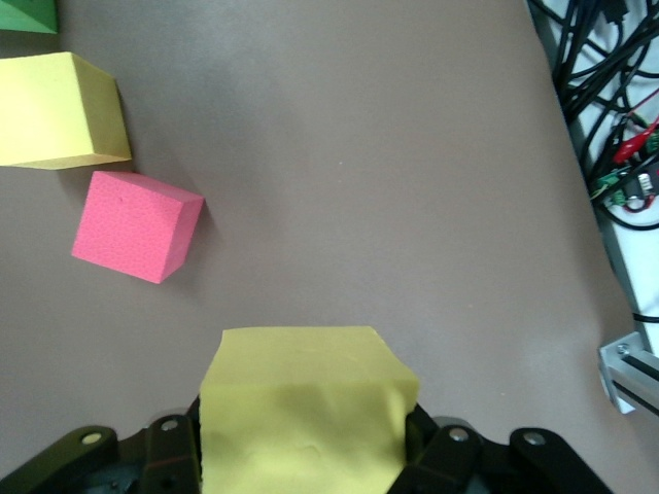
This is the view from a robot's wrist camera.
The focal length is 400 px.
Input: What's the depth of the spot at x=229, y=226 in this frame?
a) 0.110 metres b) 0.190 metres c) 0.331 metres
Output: c
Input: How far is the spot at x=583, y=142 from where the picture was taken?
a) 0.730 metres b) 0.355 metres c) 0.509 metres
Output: b
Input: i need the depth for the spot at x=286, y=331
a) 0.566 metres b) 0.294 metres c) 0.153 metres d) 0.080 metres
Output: c
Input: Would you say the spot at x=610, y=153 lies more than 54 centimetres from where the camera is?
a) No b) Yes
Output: a
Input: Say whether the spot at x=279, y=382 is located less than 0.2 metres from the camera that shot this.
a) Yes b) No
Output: a
